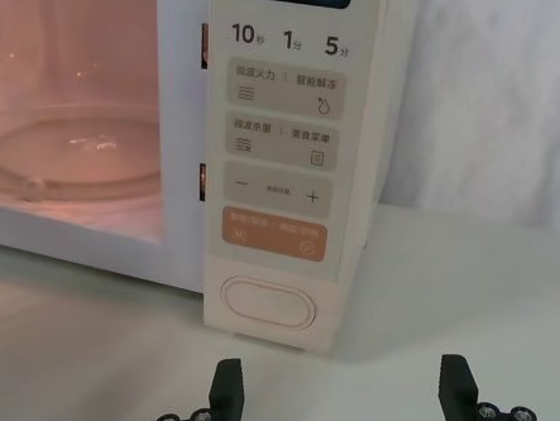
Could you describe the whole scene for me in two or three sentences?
A white microwave sits on a pale, smooth surface, with a warm pinkish glow and a round turntable visible on its left side. Its front panel has Chinese labels, several beige keys, an orange key and a wide pill-shaped button at the bottom. Two dark gripper fingers reach in from the bottom edge of the picture.
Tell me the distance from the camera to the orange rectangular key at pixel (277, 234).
Its depth is about 10.7 in.
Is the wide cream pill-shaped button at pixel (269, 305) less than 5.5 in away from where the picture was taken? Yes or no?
No
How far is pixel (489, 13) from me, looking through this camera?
I'd estimate 20.1 in.
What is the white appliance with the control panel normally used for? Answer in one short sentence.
It is a microwave oven, normally used for heating or defrosting food.
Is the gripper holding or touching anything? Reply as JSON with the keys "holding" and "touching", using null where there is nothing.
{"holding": null, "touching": null}
